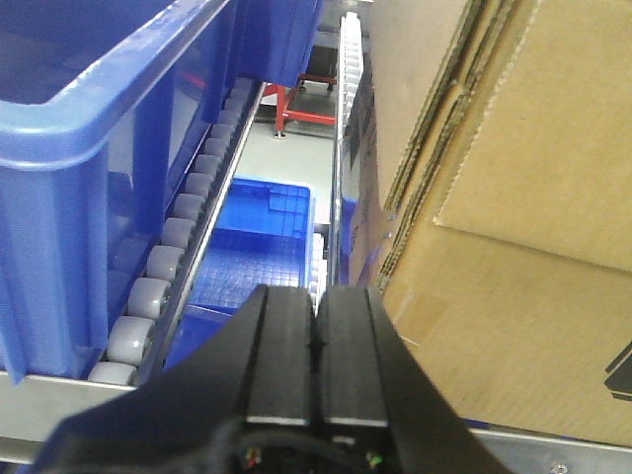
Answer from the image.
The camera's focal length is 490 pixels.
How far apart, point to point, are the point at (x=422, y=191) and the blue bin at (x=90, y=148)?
I get 5 inches.
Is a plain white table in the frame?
nope
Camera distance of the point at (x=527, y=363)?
Somewhere near 10 inches.
